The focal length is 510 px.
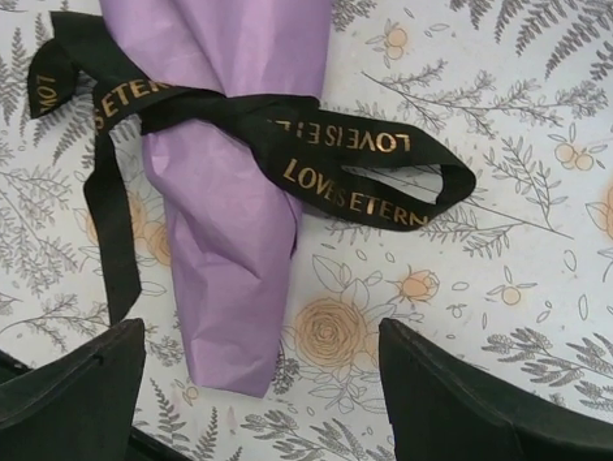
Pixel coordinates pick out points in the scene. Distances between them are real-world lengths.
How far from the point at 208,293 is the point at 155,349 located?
0.079 metres

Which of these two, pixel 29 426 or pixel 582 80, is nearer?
pixel 29 426

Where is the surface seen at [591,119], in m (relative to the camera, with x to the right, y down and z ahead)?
(0.142, -0.055, 0.270)

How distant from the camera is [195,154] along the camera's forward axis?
241 millimetres

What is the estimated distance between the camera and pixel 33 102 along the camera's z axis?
28.4 centimetres

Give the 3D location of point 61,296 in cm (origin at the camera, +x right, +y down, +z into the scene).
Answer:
(-15.6, 4.2, 31.2)

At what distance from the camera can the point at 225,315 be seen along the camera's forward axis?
25.1cm

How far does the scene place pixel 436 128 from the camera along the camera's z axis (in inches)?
11.07

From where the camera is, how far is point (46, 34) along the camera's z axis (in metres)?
0.317

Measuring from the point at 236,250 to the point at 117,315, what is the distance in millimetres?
112

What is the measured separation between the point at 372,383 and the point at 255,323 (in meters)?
0.079

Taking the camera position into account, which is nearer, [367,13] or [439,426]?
[439,426]

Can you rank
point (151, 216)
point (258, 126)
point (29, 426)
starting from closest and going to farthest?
point (29, 426) < point (258, 126) < point (151, 216)

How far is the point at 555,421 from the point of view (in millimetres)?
78

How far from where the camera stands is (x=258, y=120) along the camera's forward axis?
0.234 m

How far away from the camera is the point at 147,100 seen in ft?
0.746

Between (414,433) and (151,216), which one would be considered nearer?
(414,433)

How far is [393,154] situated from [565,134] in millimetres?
88

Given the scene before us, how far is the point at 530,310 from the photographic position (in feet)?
0.892

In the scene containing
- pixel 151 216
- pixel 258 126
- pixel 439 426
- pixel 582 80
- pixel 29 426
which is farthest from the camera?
pixel 151 216

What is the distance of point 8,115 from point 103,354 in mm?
277

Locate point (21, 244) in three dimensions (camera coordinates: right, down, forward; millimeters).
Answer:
(-185, 8, 317)

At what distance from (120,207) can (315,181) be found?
132mm
